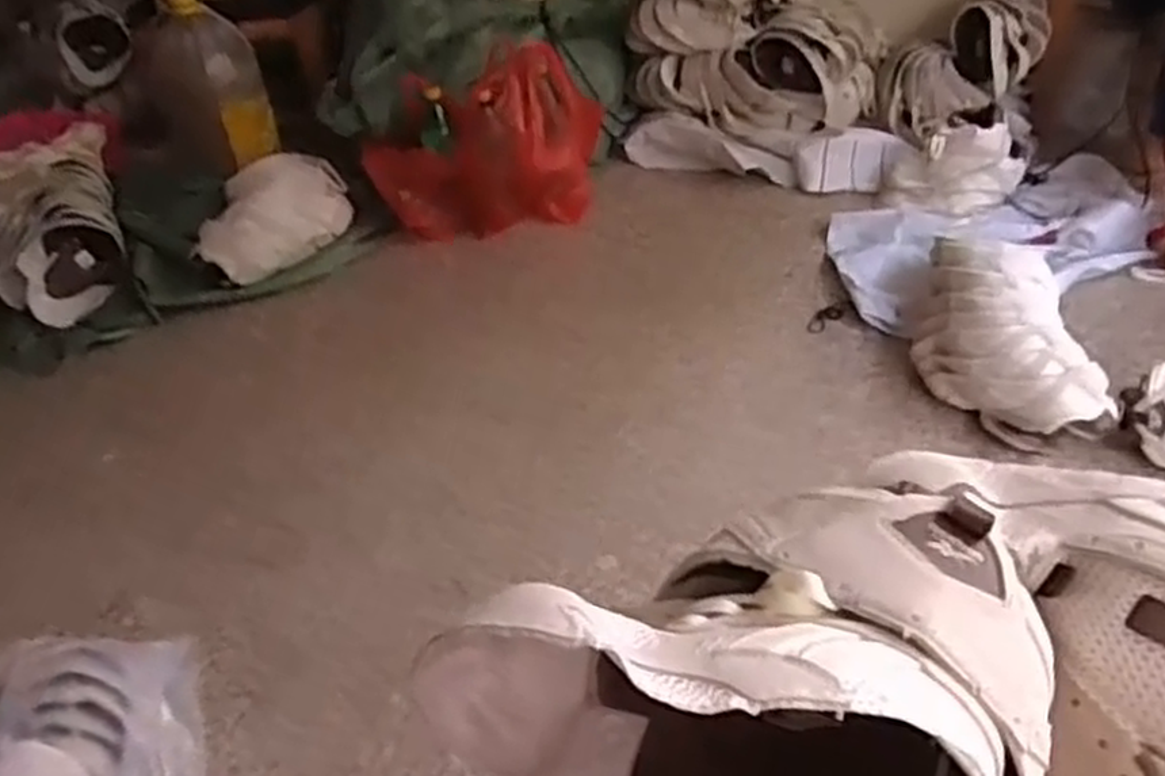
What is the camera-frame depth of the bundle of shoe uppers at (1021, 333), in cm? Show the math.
Edge pixels: (1022, 244), (1023, 451)
True size across the line of sight: about 26.8 cm
Size in the image = sqrt((1023 - 1022)^2 + (451 - 244)^2) = 207 px
Focal length: about 1000 px
Distance = focal length * true size / size in the image = 1000 * 26.8 / 207 = 129.5 cm
